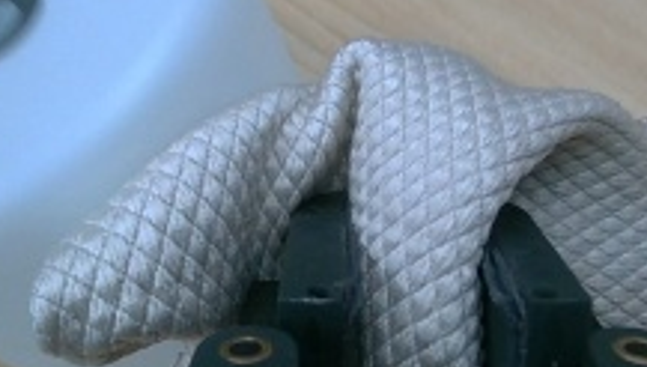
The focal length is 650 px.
Determine whether pixel (576, 76) is positioned farther from the camera than the cloth at (463, 180).
(a) No (b) Yes
(b) Yes
Quick one: depth of pixel (219, 171)?
(a) 85 mm (b) 43 mm
(a) 85 mm
what depth is pixel (96, 10) at
(a) 211 mm (b) 98 mm
(b) 98 mm
Let me check the distance from pixel (251, 228) to the cloth at (463, 180).
(a) 80 mm (b) 30 mm (c) 49 mm
(b) 30 mm
How far away from the viewer does pixel (84, 192) sit?
(a) 172 mm (b) 89 mm
(b) 89 mm
Distance of pixel (433, 135) from the lens?
(a) 46 mm (b) 90 mm
(b) 90 mm
What's the depth of pixel (606, 261) in this frame?
(a) 98 mm (b) 69 mm (c) 49 mm
(a) 98 mm
Guess how far pixel (251, 228) is from the lens.
(a) 168 mm (b) 91 mm
(b) 91 mm
